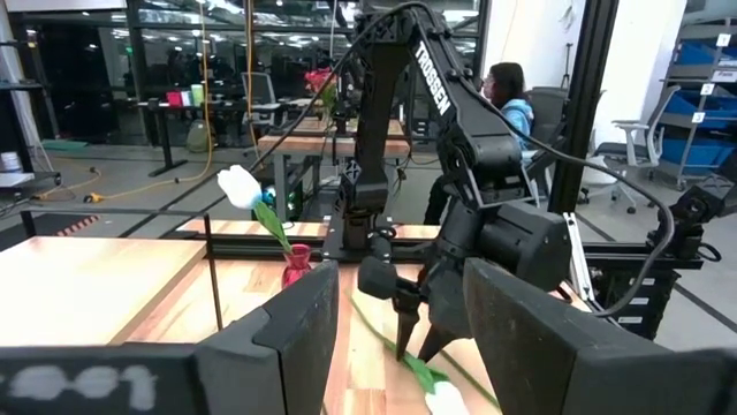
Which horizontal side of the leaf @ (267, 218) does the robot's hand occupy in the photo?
right
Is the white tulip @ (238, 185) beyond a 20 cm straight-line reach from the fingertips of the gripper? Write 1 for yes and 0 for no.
1
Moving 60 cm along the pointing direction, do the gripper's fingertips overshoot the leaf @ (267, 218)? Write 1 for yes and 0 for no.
1
